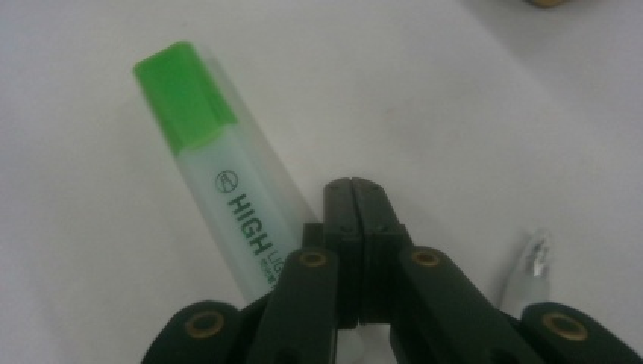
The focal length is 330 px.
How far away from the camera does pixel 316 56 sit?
0.132 metres

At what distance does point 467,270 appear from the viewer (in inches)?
4.31

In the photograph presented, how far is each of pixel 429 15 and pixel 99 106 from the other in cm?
13.8

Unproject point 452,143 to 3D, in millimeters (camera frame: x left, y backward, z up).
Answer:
(-49, -122, 14)

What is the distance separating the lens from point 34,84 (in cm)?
13.1

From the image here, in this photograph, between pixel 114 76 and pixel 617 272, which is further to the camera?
pixel 114 76

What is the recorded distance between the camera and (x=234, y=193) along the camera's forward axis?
0.362ft

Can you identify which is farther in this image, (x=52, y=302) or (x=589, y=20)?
(x=589, y=20)

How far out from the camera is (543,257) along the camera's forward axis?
0.106 metres

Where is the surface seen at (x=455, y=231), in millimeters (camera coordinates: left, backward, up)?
(-46, -113, -17)

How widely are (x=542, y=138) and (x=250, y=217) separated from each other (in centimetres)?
10.9

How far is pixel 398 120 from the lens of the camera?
12.4cm

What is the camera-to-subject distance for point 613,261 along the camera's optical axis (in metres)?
0.110

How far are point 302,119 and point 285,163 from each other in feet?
0.061

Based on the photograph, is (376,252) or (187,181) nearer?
(376,252)

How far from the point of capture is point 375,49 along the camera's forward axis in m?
0.133

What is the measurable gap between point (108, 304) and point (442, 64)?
0.149 metres
